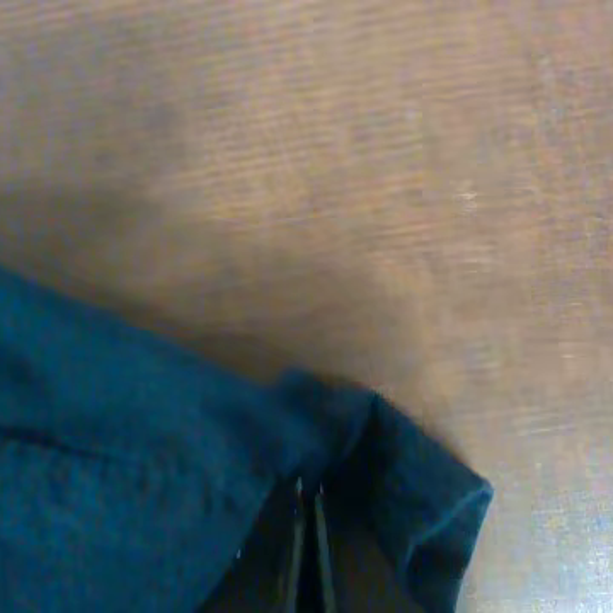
Operator: Would the shorts at 26,445 remain out ahead of the end effector after it moves 0.8 cm forward?
[A] No
[B] Yes
Robot: B
Operator: left or right of the jaws: the shorts at 26,445
[A] left
[B] right
Robot: A
